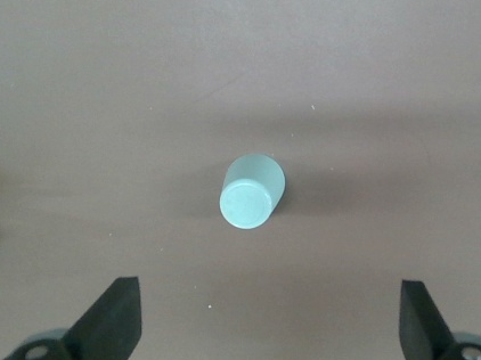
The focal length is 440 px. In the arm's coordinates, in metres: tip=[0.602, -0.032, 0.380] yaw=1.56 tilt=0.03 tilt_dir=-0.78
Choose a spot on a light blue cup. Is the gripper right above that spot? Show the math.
Light blue cup: at (253, 186)
Going straight down, the gripper lands at: (299, 135)
Offset right in the image: about -0.048 m
Offset up in the image: about -0.042 m
Image right, in the arm's axes = (cos(yaw), sin(yaw)) = (cos(1.56), sin(1.56)) = (0.011, 1.000)
Image up, in the arm's axes = (-sin(yaw), cos(yaw)) = (-1.000, 0.011)
Move = offset right * image right + offset up * image up = -0.048 * (0.011, 1.000) + (-0.042) * (-1.000, 0.011) = (0.041, -0.048) m
New position = tip + move = (0.602, -0.032) + (0.041, -0.048) = (0.643, -0.080) m
Distance to move = sqrt(0.041^2 + (-0.048)^2) = 0.063 m
Lined up (within 0.02 m)? 0.063 >= 0.02, so no
